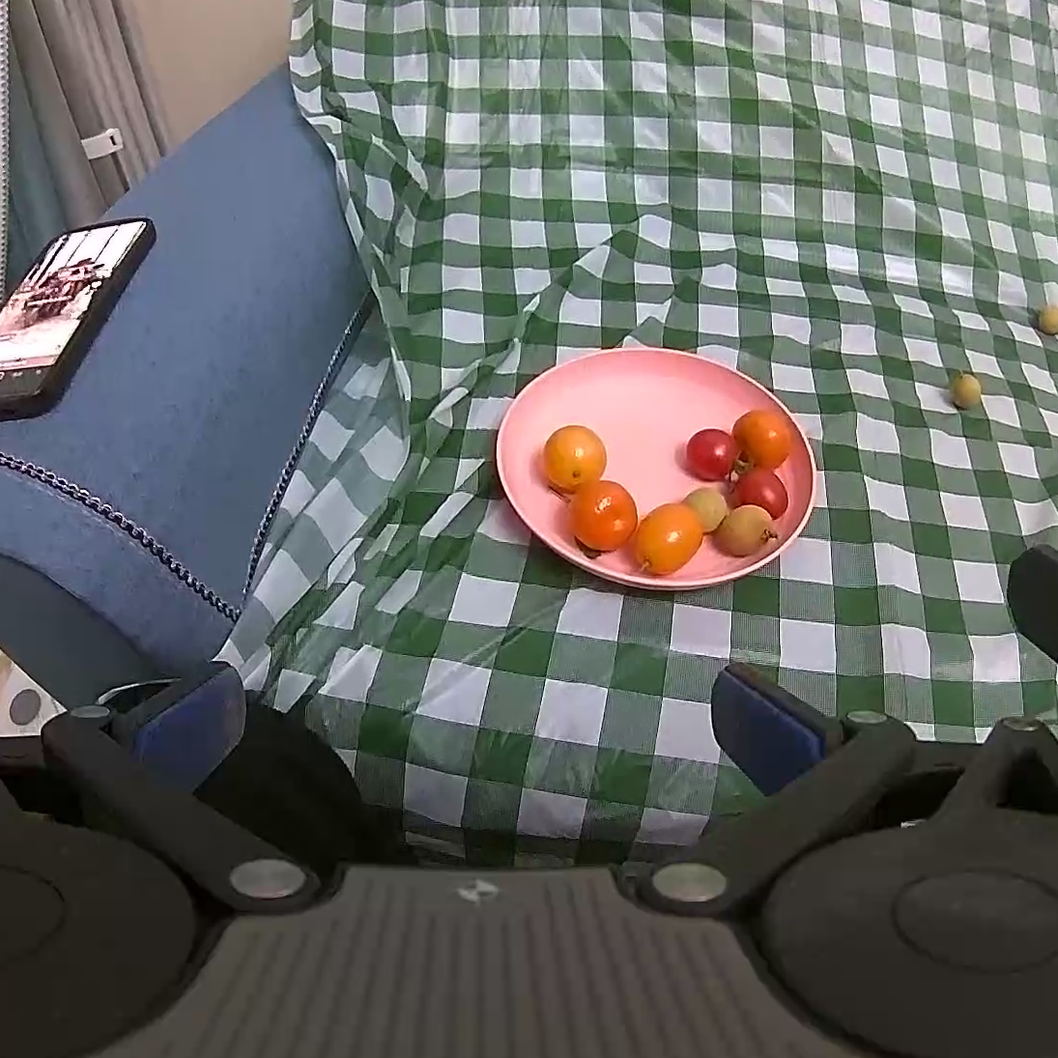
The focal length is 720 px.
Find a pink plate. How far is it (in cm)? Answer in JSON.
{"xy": [643, 402], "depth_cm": 47.9}
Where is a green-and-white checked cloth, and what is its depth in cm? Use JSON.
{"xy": [793, 118], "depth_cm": 57.3}
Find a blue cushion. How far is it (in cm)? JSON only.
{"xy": [182, 414], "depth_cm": 32.7}
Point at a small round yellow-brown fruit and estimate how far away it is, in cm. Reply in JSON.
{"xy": [965, 388], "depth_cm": 45.7}
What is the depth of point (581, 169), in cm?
62.8
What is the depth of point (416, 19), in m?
0.57
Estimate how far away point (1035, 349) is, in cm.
49.8
